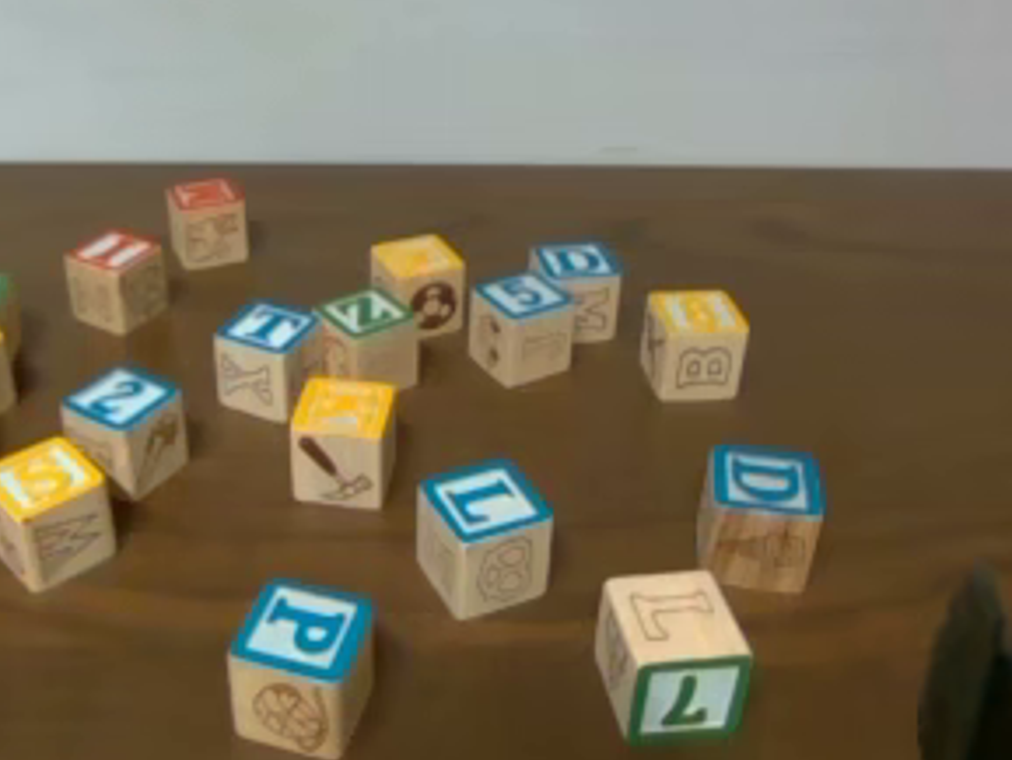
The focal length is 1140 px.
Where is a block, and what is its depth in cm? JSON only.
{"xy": [299, 663], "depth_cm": 28.1}
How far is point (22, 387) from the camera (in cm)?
44.3
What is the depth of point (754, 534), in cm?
33.2
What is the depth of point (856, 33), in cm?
58.2
